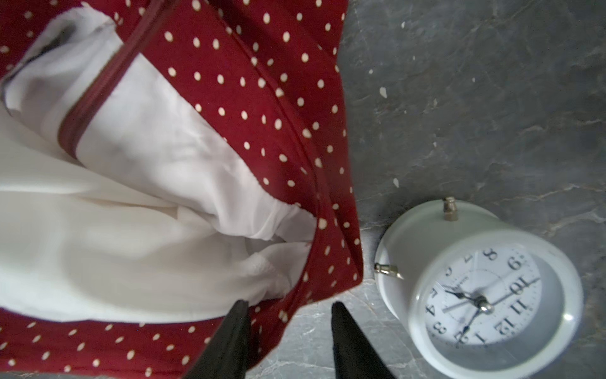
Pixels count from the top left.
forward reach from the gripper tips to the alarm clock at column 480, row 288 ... 1.8 centimetres.
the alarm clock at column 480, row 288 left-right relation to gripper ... Right.
